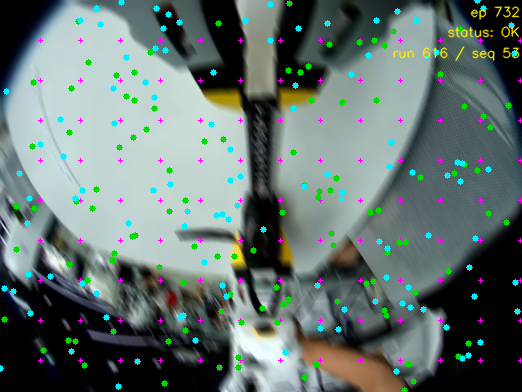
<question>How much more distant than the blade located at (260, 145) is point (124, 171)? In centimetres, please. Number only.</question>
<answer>5.2</answer>
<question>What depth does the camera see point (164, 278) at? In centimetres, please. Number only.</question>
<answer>362.1</answer>
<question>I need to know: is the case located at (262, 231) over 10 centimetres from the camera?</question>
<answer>yes</answer>
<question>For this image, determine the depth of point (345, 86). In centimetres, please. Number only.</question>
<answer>12.1</answer>
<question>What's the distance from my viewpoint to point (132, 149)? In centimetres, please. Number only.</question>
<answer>17.2</answer>
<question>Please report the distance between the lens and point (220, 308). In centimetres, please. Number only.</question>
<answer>324.8</answer>
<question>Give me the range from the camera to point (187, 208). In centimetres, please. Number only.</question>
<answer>25.5</answer>
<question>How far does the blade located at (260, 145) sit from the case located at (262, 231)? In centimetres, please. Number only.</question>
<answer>9.8</answer>
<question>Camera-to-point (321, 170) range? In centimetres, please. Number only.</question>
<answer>19.6</answer>
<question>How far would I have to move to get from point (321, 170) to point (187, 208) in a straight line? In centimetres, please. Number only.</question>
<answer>20.3</answer>
